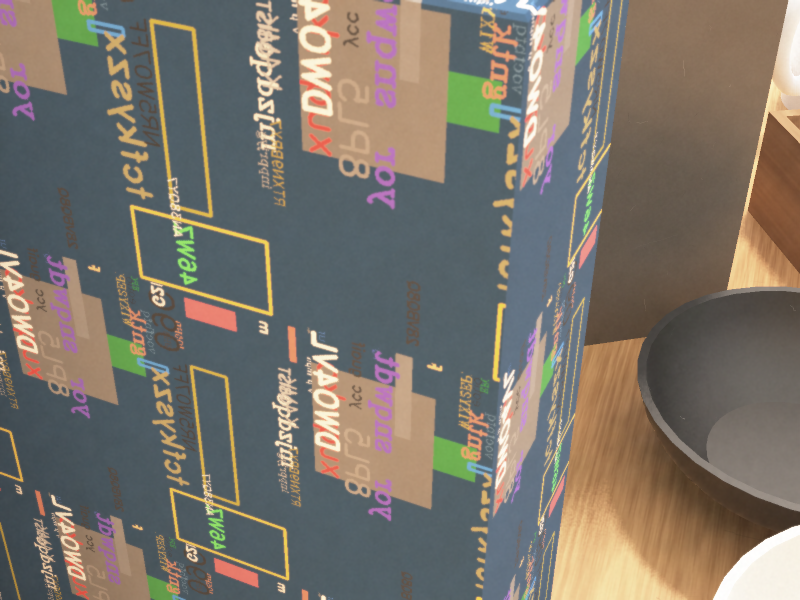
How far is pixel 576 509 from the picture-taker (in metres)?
0.391

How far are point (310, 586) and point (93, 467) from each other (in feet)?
0.185

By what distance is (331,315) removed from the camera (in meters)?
0.211

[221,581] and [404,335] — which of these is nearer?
[404,335]

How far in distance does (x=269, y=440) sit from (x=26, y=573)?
0.352ft

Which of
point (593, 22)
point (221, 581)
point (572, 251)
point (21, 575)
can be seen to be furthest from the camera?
point (21, 575)

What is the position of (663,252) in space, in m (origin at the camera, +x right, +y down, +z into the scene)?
(0.099, -0.018, 0.445)

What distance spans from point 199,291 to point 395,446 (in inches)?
1.85

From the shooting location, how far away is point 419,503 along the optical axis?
228mm

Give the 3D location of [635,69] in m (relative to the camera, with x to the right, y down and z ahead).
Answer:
(0.079, -0.077, 0.396)

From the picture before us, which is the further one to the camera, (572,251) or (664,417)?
(664,417)

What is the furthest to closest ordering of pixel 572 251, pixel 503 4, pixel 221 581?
pixel 221 581
pixel 572 251
pixel 503 4

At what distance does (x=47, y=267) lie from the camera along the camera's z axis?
0.237 m

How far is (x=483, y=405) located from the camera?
207mm

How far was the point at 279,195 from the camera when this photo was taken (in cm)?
20.1

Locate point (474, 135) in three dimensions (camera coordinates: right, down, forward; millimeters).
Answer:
(11, -25, 179)

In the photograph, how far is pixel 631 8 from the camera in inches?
15.05

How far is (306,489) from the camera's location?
24.0cm

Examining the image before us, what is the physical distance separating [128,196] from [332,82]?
5.3 centimetres

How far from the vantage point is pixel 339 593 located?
0.254 m

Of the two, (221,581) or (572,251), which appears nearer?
(572,251)

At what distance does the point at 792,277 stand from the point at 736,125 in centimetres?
11.0

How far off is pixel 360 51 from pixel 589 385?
284 millimetres
